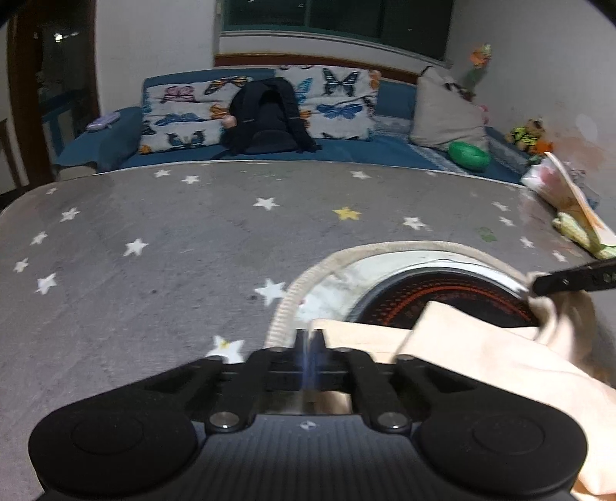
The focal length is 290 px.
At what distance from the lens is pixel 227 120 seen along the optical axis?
108.8 cm

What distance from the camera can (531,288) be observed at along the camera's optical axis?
0.720 ft

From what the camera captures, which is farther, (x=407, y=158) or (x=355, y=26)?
(x=355, y=26)

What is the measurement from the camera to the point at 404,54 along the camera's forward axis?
180.8 cm

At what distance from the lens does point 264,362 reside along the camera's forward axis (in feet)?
0.312

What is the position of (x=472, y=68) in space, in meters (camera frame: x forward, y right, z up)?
(1.605, 1.337, 1.593)

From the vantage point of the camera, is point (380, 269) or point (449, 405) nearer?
point (449, 405)

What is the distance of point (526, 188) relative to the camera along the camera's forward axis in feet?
1.522

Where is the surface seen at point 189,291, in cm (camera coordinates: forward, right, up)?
(19.2, -8.4, -1.8)

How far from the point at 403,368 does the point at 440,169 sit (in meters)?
1.461

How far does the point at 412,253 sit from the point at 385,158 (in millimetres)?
1192

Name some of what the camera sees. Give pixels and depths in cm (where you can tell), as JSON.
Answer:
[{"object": "paper bag", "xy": [569, 200]}, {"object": "green ball", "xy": [468, 153], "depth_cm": 128.7}, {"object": "grey star-patterned table", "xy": [154, 269], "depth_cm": 20.3}, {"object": "cream garment", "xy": [481, 346], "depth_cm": 15.4}]

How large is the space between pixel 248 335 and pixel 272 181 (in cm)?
20.5

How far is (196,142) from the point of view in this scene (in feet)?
3.849

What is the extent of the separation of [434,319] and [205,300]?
6.10 inches

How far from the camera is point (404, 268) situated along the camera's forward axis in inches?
9.28

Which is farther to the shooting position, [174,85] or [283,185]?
[174,85]

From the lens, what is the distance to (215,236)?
0.239m
